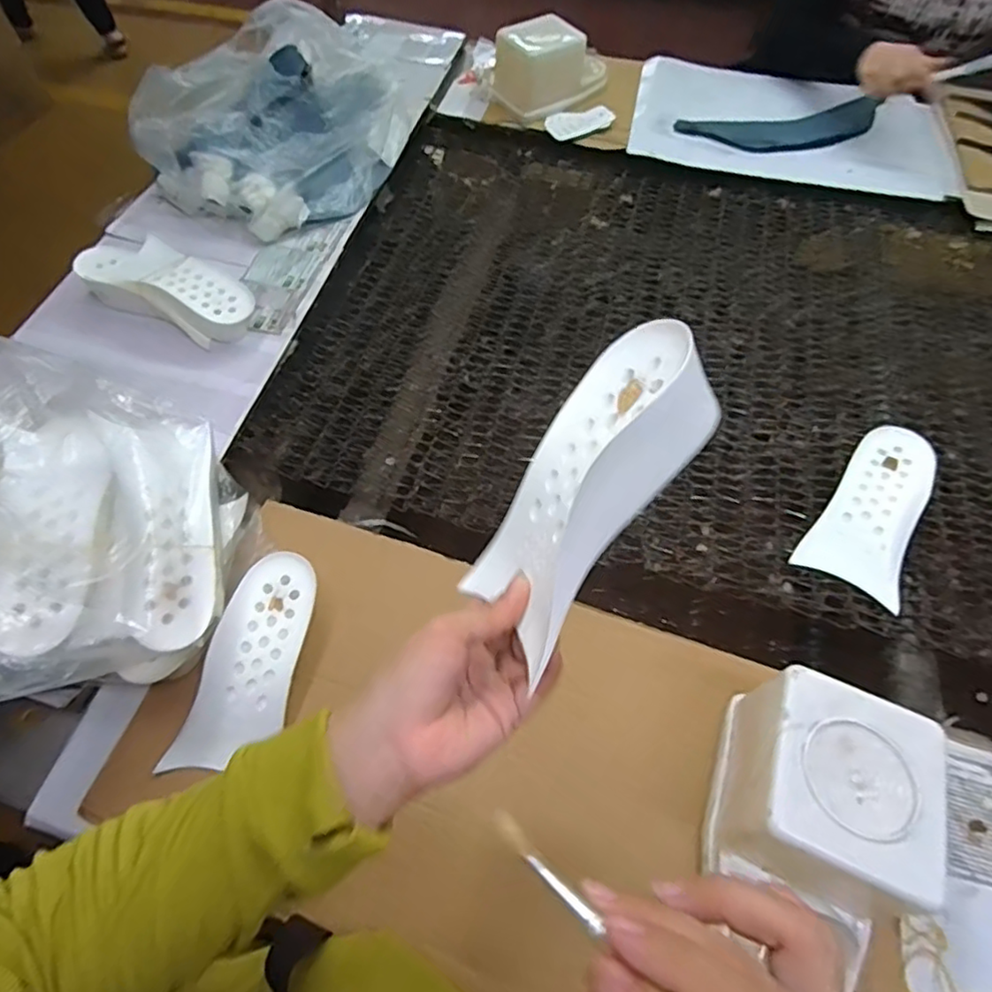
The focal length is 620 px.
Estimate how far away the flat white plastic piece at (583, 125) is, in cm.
98.6
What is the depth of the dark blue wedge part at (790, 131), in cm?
96.3
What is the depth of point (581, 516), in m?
0.29
